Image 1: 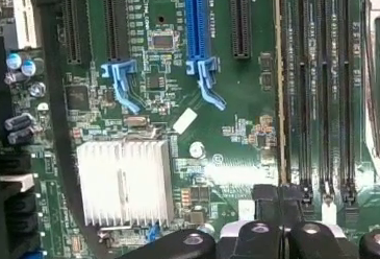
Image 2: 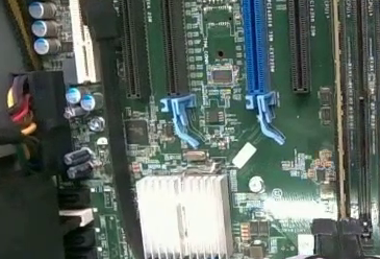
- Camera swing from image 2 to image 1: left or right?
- Right
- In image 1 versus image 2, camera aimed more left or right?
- Right
